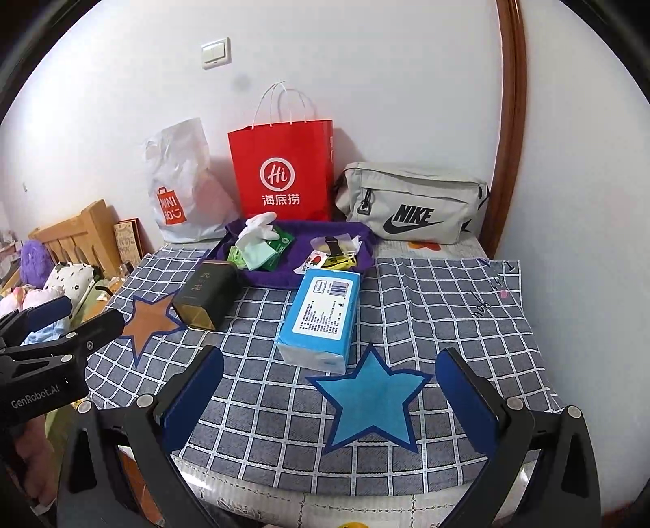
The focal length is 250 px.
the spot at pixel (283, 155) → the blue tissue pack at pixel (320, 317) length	38.1cm
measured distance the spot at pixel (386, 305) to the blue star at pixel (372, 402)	18.1cm
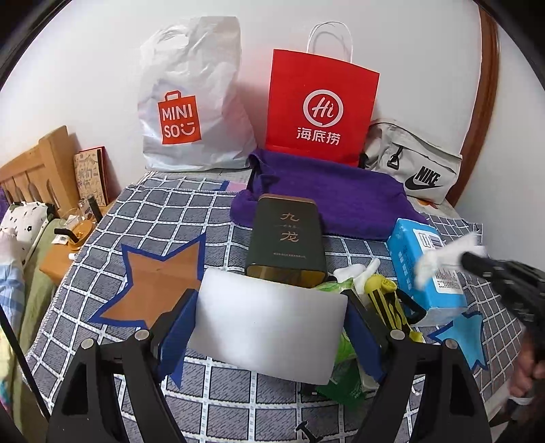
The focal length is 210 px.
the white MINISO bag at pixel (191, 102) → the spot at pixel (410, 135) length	49.2cm
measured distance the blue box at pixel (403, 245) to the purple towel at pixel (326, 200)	16.9cm
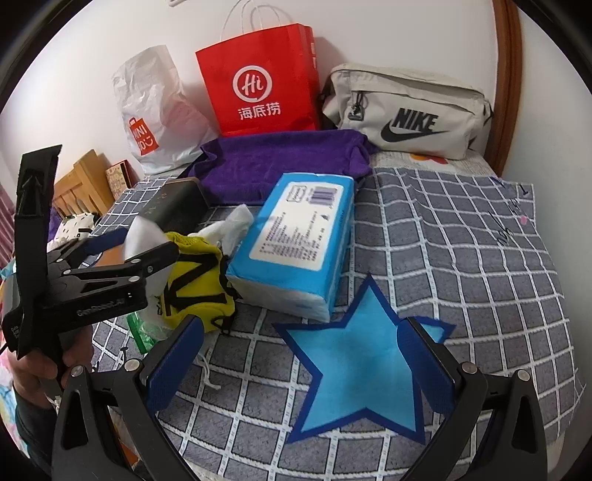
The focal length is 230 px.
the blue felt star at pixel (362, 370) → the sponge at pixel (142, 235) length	22.8cm
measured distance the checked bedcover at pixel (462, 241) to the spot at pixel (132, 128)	68.1cm
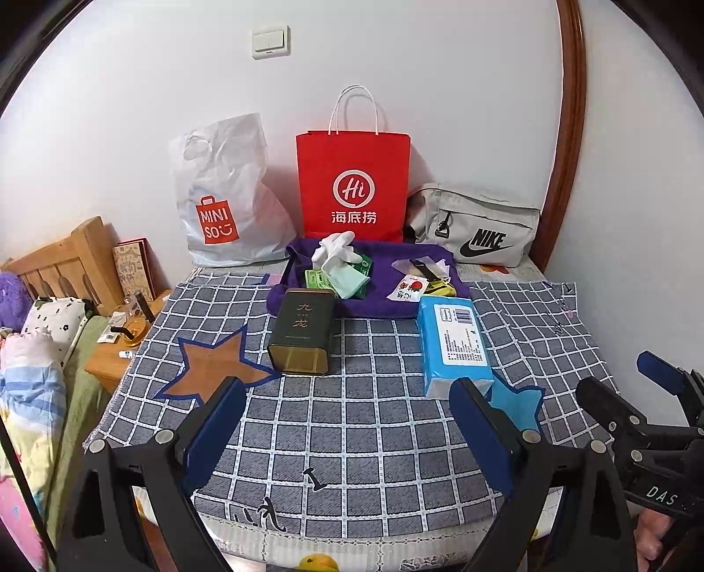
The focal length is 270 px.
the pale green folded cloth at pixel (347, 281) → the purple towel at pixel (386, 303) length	8.5cm
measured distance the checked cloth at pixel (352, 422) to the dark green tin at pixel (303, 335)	12.8cm
